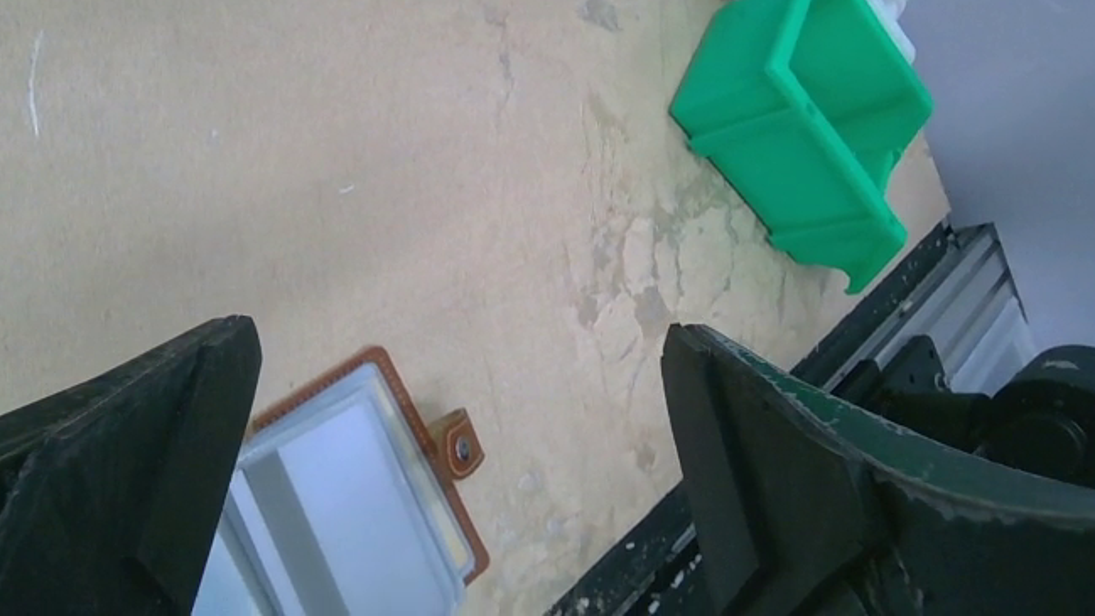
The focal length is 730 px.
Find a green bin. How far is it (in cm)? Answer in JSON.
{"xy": [800, 108], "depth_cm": 37.1}
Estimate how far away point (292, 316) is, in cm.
27.6
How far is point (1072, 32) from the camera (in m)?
0.580
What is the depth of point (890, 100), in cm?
47.3
